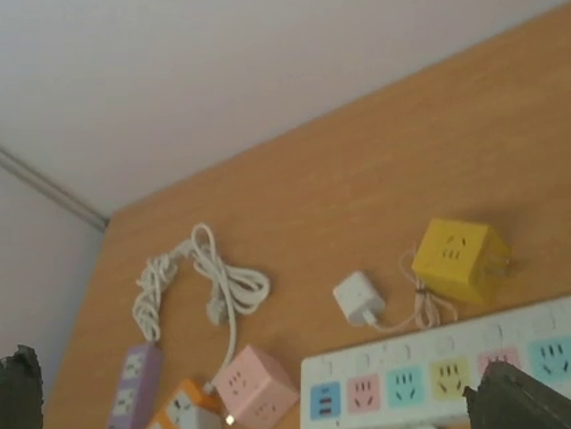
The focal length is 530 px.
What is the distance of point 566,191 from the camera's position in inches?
20.57

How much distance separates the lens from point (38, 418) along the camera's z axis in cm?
9.1

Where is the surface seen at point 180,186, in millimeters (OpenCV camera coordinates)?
(-196, -53, 978)

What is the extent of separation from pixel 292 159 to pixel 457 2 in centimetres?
31.2

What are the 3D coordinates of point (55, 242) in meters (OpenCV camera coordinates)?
(-0.457, 0.056, 1.024)

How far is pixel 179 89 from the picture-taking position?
81.7 centimetres

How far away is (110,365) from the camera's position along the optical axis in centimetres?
81.2

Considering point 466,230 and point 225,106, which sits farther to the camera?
point 225,106

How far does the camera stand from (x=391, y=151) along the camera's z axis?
695 mm

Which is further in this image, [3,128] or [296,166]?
[3,128]

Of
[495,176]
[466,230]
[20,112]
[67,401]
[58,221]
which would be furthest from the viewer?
[58,221]

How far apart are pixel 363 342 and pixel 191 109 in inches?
18.80

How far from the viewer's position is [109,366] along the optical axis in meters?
0.812

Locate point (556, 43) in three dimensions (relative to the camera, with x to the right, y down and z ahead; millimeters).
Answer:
(316, -199, 626)

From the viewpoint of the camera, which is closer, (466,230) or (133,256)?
(466,230)

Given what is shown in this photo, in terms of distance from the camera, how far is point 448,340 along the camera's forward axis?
0.483 metres

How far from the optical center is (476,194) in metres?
0.583

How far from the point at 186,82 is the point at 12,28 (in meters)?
0.266

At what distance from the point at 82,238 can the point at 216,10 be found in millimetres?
600

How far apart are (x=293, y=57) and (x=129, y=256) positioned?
46.9cm

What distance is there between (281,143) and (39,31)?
40.2 cm

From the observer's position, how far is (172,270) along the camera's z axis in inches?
32.21

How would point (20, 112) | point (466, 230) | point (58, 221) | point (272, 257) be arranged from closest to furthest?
point (466, 230) < point (272, 257) < point (20, 112) < point (58, 221)
